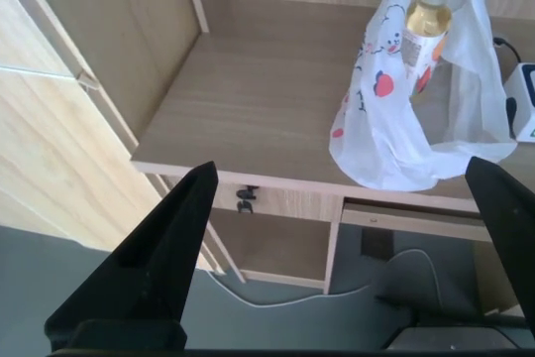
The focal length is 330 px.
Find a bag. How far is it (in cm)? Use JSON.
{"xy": [403, 147], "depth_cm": 37.9}
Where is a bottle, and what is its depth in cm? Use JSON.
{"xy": [427, 24], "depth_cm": 45.1}
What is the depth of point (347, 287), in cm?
110.7
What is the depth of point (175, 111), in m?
0.547
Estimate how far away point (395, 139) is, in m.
0.383
